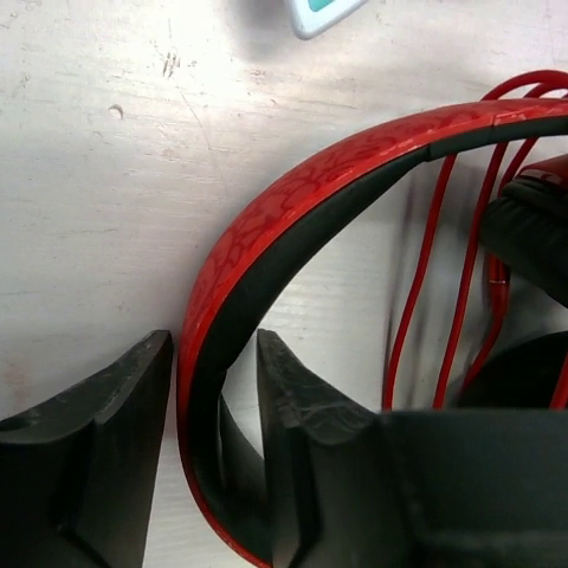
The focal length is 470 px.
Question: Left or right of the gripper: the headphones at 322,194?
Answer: It's right for the headphones at 322,194.

